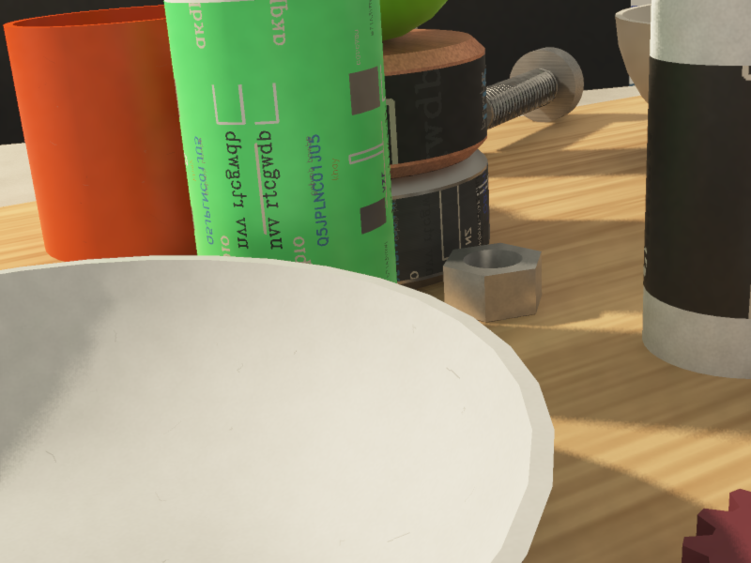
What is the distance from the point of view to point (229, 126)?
0.218 m

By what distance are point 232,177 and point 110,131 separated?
0.391 ft

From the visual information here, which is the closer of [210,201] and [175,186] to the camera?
[210,201]

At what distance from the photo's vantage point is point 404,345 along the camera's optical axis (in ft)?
0.612

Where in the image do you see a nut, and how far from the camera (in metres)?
[494,284], 0.268 metres

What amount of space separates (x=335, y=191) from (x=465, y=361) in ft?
0.227

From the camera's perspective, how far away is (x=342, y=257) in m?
0.230

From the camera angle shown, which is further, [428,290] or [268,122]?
[428,290]

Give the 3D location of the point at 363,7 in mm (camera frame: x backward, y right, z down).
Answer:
(-219, -3, -61)

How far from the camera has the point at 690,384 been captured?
0.750ft

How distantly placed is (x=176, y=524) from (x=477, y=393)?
6.2 centimetres

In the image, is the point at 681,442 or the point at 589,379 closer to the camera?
the point at 681,442

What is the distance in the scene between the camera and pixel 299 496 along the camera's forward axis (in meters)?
0.180

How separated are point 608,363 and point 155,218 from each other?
0.548ft

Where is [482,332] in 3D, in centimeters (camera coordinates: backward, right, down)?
(-16.9, 1.8, 0.9)

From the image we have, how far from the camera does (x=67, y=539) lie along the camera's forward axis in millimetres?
178

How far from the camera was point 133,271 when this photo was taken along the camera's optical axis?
0.220 metres

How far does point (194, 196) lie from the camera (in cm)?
23.5
